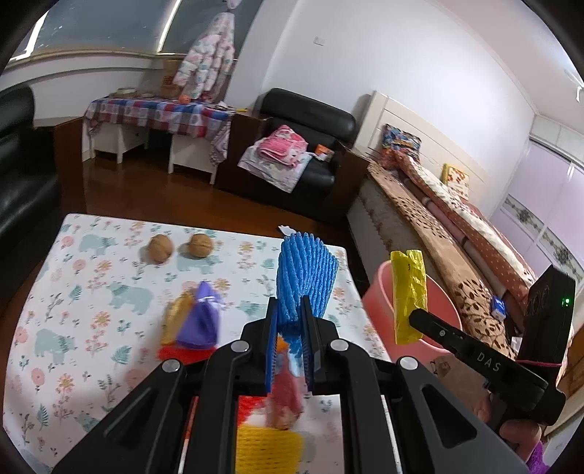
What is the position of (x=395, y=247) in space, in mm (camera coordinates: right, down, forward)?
(464, 2, 916)

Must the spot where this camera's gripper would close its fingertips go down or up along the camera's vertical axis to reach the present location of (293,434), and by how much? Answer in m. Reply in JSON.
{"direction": "down", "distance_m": 0.143}

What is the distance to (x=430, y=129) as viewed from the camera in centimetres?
161.9

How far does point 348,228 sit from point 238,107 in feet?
4.547

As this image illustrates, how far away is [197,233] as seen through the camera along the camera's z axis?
0.303 metres

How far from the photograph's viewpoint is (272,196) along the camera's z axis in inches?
57.47

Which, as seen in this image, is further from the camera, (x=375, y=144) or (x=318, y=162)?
(x=375, y=144)

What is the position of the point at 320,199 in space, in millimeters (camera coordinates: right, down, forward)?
(198, -316, 1450)

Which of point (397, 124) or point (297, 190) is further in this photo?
point (397, 124)

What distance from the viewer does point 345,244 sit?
1.446 m

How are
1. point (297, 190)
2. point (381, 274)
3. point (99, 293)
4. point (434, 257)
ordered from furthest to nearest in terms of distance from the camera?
point (297, 190) > point (434, 257) > point (381, 274) > point (99, 293)

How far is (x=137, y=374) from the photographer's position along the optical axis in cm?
15.7

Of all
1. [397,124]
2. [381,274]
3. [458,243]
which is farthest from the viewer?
[397,124]

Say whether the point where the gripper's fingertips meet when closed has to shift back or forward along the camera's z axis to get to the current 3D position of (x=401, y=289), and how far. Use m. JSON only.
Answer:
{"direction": "forward", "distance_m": 0.067}

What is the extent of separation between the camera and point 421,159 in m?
1.785

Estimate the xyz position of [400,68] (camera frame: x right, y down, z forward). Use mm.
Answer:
(1024, -1658, 1398)

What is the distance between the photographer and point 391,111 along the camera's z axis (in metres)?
1.572

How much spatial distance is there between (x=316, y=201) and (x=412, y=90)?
1.526 meters

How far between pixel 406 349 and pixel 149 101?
185.2 centimetres

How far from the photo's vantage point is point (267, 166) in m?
1.291

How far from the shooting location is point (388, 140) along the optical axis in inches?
64.33

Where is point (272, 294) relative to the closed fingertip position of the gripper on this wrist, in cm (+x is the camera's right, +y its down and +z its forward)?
(-2.4, 3.0, 17.9)

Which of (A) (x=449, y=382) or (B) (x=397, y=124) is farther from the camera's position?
(B) (x=397, y=124)

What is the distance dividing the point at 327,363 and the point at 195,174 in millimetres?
1759

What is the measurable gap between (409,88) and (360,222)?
4.960 ft

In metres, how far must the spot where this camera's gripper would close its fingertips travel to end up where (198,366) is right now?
0.071

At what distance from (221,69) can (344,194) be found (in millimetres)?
1360
